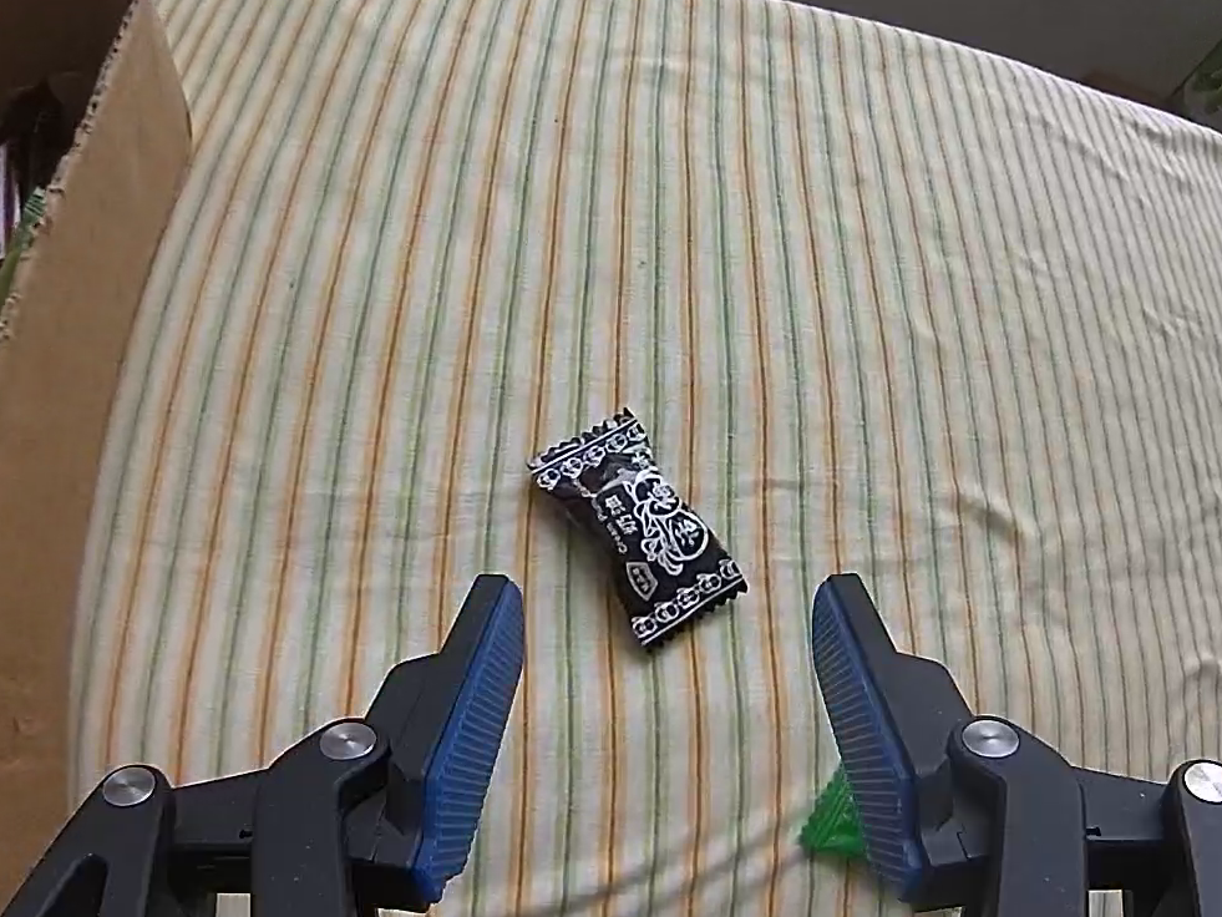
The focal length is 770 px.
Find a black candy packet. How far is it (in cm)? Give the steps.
Location: (640, 547)
Endpoints: (578, 435), (696, 617)
Size in the image = √((696 − 578)² + (617 − 435)²) = 217 px
Real size ≈ 4.7 cm
Depth = focal length × real size ÷ size in the image = 770 × 4.7 ÷ 217 = 16.7 cm
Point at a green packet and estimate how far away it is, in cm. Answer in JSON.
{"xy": [833, 821], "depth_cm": 14.5}
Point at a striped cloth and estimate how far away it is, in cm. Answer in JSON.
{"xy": [933, 267], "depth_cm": 21.9}
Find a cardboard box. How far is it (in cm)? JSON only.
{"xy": [61, 366], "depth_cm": 11.6}
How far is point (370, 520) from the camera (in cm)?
15.4
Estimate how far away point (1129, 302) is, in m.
0.237
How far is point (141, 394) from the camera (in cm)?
15.1
